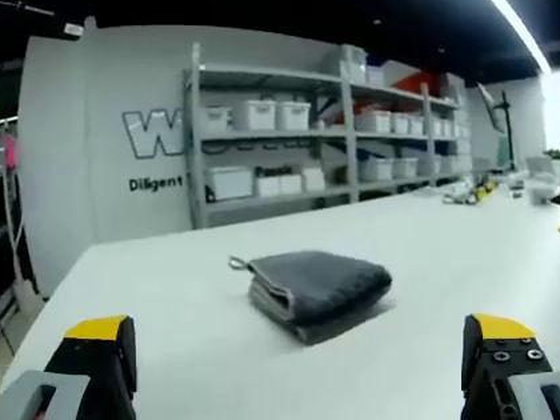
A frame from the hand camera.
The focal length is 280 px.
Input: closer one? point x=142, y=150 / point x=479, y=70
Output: Point x=142, y=150
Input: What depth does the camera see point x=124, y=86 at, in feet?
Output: 7.2 feet
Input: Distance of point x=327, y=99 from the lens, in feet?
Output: 10.7 feet
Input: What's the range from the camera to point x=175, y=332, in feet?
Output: 1.2 feet
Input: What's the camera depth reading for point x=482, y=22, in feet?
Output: 8.1 feet
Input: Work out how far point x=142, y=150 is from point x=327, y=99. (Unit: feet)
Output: 7.2 feet
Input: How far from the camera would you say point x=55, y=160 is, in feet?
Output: 6.0 feet
